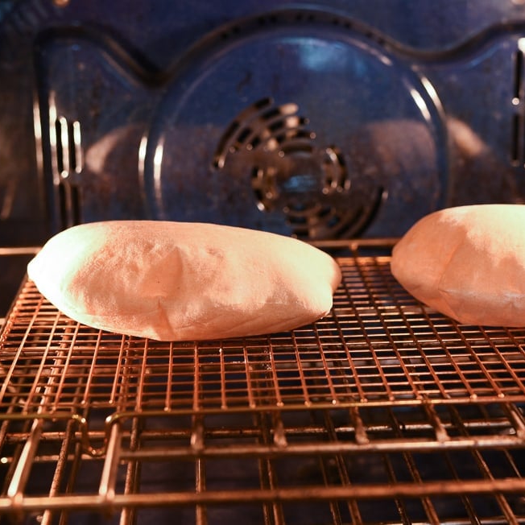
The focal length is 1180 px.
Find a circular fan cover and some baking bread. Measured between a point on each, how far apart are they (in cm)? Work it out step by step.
Circular fan cover: pixel (295, 134), depth: about 84.6 cm
Baking bread: pixel (184, 279), depth: about 69.2 cm
Difference in the image plane: about 11.8 cm
Depth difference = 84.6 - 69.2 = 15.4 cm
Total distance = sqrt(difference in the image plane^2 + depth difference^2) = sqrt(11.8^2 + 15.4^2) = 19.4 cm
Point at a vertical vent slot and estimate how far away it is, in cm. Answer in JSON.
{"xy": [523, 102], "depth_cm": 85.6}
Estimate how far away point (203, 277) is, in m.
0.69
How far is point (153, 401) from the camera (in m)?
0.62
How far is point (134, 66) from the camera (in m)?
0.83
